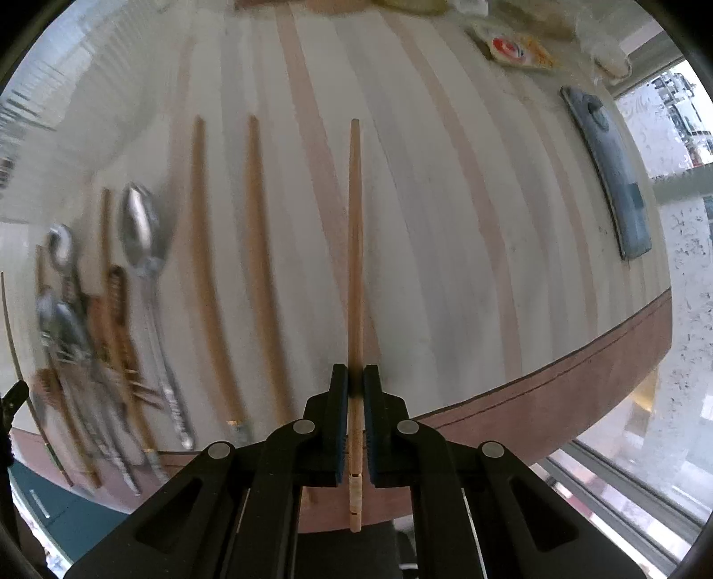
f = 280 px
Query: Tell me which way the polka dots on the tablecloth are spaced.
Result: It has stripes, not polka dots
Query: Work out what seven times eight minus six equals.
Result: Fifty
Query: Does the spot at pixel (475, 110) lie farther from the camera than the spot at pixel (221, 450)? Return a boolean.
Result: true
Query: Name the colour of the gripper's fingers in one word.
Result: Black
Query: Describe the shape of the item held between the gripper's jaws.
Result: Long, thin and straight
